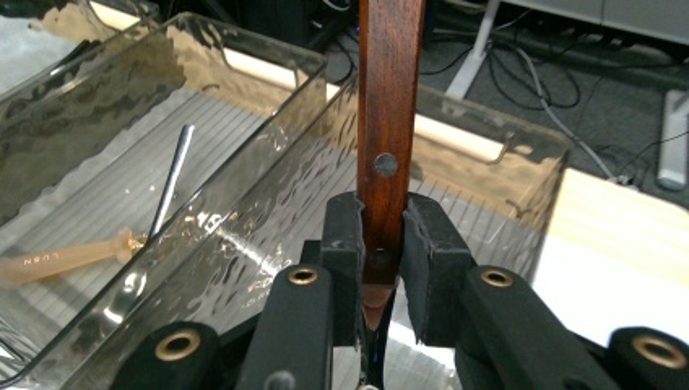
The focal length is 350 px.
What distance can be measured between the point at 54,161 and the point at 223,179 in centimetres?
17.0

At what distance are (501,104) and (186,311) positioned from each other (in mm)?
1393

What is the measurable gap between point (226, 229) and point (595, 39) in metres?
1.947

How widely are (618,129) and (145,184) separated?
152.8 centimetres

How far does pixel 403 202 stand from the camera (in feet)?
0.296

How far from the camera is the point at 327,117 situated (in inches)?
9.90

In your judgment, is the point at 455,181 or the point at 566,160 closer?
the point at 566,160

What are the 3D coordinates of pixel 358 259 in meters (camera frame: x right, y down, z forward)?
(0.003, 0.013, 0.072)

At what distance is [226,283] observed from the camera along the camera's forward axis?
0.221 meters

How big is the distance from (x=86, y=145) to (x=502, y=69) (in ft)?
5.027

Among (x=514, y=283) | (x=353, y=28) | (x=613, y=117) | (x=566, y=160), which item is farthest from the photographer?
(x=353, y=28)

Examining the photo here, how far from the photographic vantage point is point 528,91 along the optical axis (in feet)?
4.518

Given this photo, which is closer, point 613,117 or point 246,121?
point 246,121

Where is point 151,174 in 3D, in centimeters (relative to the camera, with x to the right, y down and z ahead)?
(-16.4, -1.7, 30.1)

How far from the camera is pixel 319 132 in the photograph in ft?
0.819

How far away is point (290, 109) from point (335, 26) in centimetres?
138.1

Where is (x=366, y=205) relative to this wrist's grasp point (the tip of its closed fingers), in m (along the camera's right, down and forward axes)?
(-0.003, -0.004, -0.022)

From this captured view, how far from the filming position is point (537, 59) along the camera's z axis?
4.909ft

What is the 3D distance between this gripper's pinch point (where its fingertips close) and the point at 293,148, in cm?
12.5

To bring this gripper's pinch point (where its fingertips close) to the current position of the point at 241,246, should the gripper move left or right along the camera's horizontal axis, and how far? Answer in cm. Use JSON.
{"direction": "left", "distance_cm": 7.2}

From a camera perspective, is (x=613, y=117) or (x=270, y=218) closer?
(x=270, y=218)

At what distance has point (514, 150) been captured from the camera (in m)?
0.244

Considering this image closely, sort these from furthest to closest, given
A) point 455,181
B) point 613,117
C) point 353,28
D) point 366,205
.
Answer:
point 353,28 > point 613,117 > point 455,181 > point 366,205

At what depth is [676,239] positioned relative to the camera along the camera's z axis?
0.259m

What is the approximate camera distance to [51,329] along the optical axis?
22.8 cm

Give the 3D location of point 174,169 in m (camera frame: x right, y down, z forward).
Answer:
(-0.140, -0.021, 0.292)

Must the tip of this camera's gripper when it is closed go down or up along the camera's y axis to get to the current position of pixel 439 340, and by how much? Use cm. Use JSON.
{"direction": "down", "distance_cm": 2.5}
